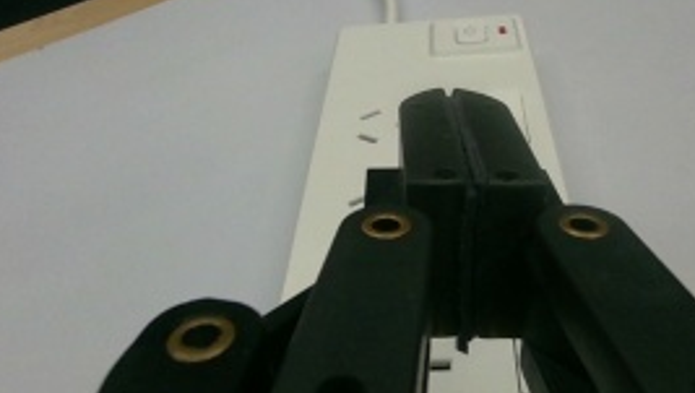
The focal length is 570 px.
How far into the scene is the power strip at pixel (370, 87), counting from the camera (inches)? About 9.3in.
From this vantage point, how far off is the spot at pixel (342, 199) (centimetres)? About 19.0cm.
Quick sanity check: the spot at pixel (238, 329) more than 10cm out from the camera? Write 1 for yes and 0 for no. 0
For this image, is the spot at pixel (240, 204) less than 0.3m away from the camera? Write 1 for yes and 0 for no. 1
